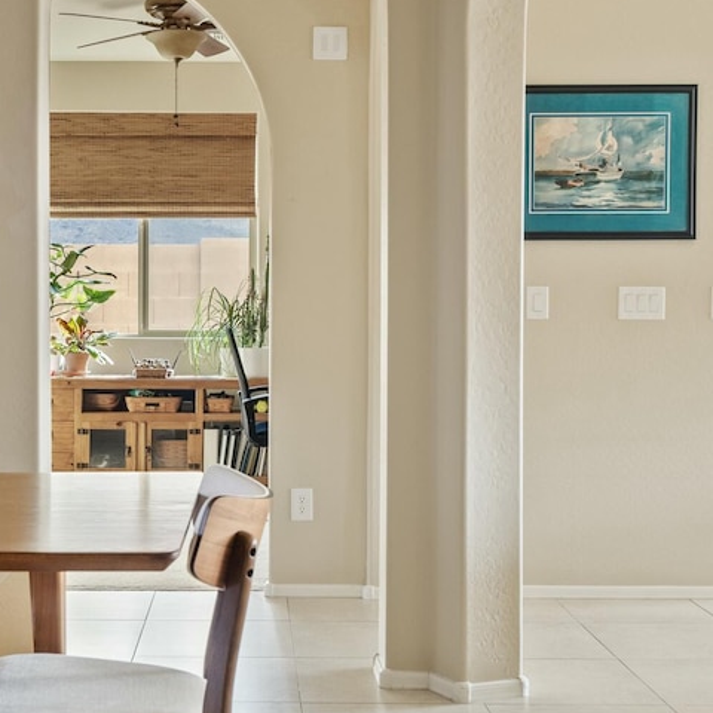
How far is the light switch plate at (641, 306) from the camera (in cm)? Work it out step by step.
Edges: (617, 303), (665, 303)
True size ≈ 17.8 cm
Apparent size = 665 - 617 = 48 px
Focal length ≈ 1170 px
Depth = focal length · true size / apparent size = 1170 · 17.8 / 48 = 433.9 cm
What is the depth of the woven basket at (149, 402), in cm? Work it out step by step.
Edges: (125, 403), (181, 405)
True size ≈ 35.2 cm
Apparent size = √((181 - 125)² + (405 - 403)²) = 56 px
Depth = focal length · true size / apparent size = 1170 · 35.2 / 56 = 735.4 cm
